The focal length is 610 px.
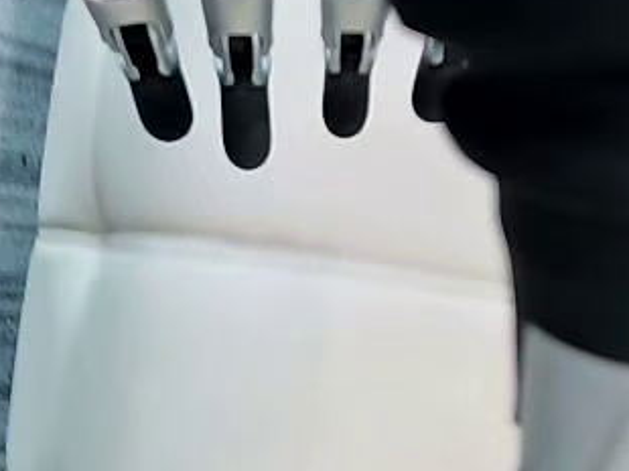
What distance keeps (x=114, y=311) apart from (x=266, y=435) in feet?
0.399

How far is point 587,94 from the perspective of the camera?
0.063 meters

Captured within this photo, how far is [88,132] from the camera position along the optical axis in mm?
406

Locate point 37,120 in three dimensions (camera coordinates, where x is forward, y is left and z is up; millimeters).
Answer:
(615, 272, 113)

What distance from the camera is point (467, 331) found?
35.5 cm

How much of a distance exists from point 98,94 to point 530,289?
0.379 metres

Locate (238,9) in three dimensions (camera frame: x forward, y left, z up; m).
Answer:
(0.141, 0.017, 0.051)

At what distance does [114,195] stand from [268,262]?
0.390 ft

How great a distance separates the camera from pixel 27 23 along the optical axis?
0.613 m

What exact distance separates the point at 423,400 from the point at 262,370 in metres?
0.094

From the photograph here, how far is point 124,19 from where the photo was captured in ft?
0.429

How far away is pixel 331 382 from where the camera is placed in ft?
1.006

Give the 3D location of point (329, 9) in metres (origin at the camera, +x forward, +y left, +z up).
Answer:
(0.146, -0.004, 0.052)

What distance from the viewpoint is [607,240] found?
6.6cm

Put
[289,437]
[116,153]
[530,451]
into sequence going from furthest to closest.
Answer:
1. [116,153]
2. [289,437]
3. [530,451]

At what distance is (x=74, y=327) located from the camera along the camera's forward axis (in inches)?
15.61

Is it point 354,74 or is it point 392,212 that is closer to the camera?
point 354,74

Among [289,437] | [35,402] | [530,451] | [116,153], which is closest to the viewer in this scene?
[530,451]

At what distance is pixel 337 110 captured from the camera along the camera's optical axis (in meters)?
0.178

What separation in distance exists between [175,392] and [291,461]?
67mm

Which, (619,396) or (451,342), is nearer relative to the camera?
(619,396)

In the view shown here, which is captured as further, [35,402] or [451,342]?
[35,402]

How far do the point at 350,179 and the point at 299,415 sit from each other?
0.400ft
